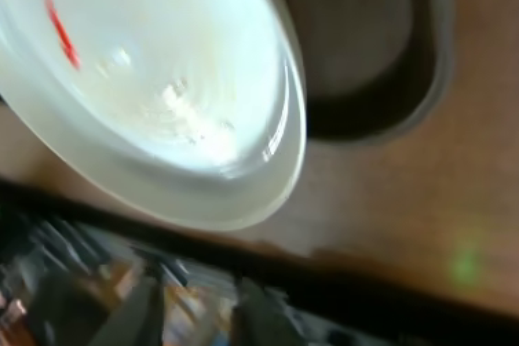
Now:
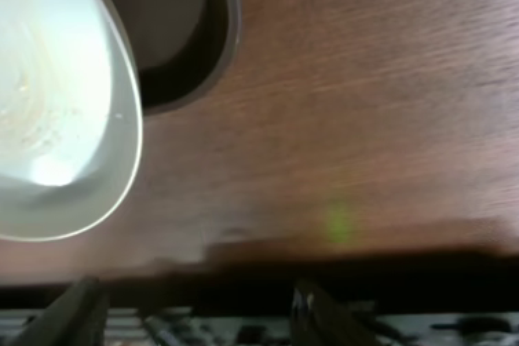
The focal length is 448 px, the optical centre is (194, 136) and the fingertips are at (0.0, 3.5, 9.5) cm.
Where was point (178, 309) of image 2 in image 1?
[276, 291]
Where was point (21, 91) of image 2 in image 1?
[179, 93]
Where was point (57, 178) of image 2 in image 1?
[192, 169]
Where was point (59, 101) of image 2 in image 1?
[215, 112]
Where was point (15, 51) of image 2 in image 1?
[182, 58]
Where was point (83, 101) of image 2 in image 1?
[238, 119]
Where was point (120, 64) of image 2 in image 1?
[289, 101]
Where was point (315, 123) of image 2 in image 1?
[485, 190]
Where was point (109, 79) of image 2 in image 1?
[269, 106]
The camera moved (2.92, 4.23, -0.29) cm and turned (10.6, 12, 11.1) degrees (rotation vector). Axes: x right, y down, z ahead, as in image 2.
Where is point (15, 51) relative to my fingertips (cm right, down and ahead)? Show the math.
Match in image 1: (182, 58)
Lens distortion: small
Without the rotation = (182, 58) rotated by (-10.6, -12, -11.1) degrees = (80, 153)
Parallax in y = 153 - 51 = 102 px
Pixels from centre = 153 - 136 = 17 px
Depth = (focal length * move down - pixels from centre * move ahead) / parallax = (448 * 4.23 - 17 * (-0.29)) / 102 = (1895.04 - (-4.93)) / 102 = 1899.97 / 102 = 18.6 cm
Right of the camera = (x - centre x) * depth / focal length = (15 - 194) * 18.6 / 448 = -7.4 cm
Down from the camera = (y - centre y) * depth / focal length = (51 - 136) * 18.6 / 448 = -3.5 cm
From the fingertips = (right, down, depth) - fingertips = (-7.4, -3.5, 18.6) - (0.0, 3.5, 9.5) = (-7.4, -7.0, 9.1) cm
If I closed now, would that point be between the fingertips? no
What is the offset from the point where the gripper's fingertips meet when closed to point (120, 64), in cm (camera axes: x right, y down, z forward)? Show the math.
Match in image 1: (289, 101)
Lens distortion: small
Without the rotation = (289, 101) rotated by (-10.6, -12, -11.1) degrees = (194, 175)
Parallax in y = 175 - 64 = 111 px
Pixels from centre = 175 - 136 = 39 px
Depth = (focal length * move down - pixels from centre * move ahead) / parallax = (448 * 4.23 - 39 * (-0.29)) / 111 = (1895.04 - (-11.31)) / 111 = 1906.35 / 111 = 17.2 cm
Right of the camera = (x - centre x) * depth / focal length = (120 - 194) * 17.2 / 448 = -2.8 cm
Down from the camera = (y - centre y) * depth / focal length = (64 - 136) * 17.2 / 448 = -2.8 cm
From the fingertips = (right, down, depth) - fingertips = (-2.8, -2.8, 17.2) - (0.0, 3.5, 9.5) = (-2.8, -6.3, 7.7) cm
If I closed now, would that point be between the fingertips? no
